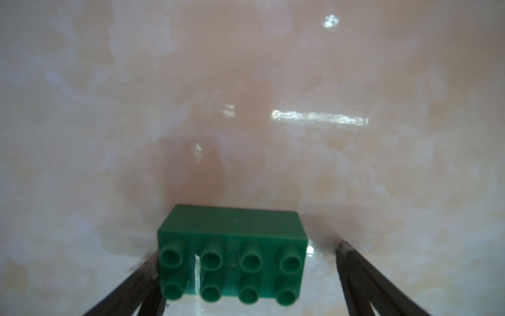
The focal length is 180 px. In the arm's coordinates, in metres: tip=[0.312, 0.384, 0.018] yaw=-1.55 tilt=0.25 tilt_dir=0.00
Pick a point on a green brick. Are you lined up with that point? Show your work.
Green brick: pixel (248, 246)
Spot straight below the gripper: (253, 255)
Gap right in the image ≈ -0.003 m
Gap up in the image ≈ 0.019 m
Image right, in the arm's axes = (cos(yaw), sin(yaw)) = (cos(-1.55), sin(-1.55)) = (0.021, -1.000)
Image up, in the arm's axes = (-sin(yaw), cos(yaw)) = (1.000, 0.021)
Move = gap right × image right + gap up × image up = -0.003 × (0.021, -1.000) + 0.019 × (1.000, 0.021) = (0.019, 0.003) m
Goal = tip + move = (0.312, 0.384) + (0.019, 0.003) = (0.331, 0.387) m
Length of the move = √(0.019² + 0.003²) = 0.019 m
Lined up (within 0.02 m)? 0.019 < 0.02, so yes
